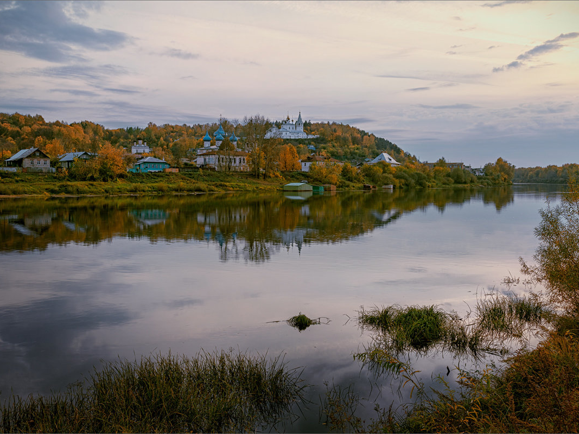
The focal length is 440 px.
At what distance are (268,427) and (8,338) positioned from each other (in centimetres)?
594

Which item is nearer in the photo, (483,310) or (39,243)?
(483,310)

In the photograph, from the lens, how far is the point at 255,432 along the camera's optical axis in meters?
5.59

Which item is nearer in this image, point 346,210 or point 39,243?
point 39,243

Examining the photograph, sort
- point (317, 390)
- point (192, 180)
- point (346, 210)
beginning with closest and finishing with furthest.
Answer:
point (317, 390) → point (346, 210) → point (192, 180)

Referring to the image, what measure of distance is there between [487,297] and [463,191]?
73511 millimetres

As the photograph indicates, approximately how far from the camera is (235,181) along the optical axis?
68.6m

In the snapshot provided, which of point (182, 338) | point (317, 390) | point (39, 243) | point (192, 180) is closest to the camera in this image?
point (317, 390)

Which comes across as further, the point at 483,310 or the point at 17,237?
the point at 17,237

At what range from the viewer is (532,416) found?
5666 mm

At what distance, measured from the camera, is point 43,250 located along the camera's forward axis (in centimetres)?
1791

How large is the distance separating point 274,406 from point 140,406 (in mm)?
1789

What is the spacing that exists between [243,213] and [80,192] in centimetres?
2584

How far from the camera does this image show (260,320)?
9803 mm

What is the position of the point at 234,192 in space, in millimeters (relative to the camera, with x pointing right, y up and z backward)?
(-7663, 3343, -61507)

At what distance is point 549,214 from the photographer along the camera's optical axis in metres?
10.1

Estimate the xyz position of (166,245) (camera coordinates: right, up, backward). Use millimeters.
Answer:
(-5402, -1248, -19483)

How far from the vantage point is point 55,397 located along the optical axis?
240 inches

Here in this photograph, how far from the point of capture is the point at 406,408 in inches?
243

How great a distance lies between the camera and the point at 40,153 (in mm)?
66632

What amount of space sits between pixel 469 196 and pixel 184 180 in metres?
41.6

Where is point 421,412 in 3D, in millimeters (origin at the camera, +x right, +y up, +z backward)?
(1721, -2544, -5791)

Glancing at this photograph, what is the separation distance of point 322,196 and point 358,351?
167ft
